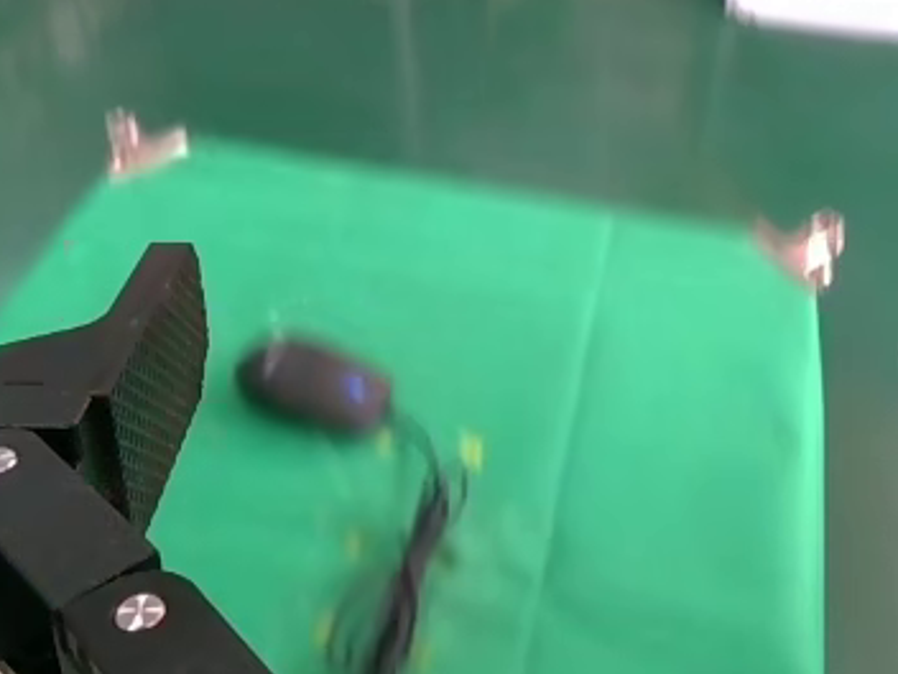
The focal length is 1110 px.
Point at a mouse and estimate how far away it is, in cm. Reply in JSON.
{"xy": [315, 389], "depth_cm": 67.5}
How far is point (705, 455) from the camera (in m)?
0.683
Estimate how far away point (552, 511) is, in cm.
64.8
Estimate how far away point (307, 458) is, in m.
0.671
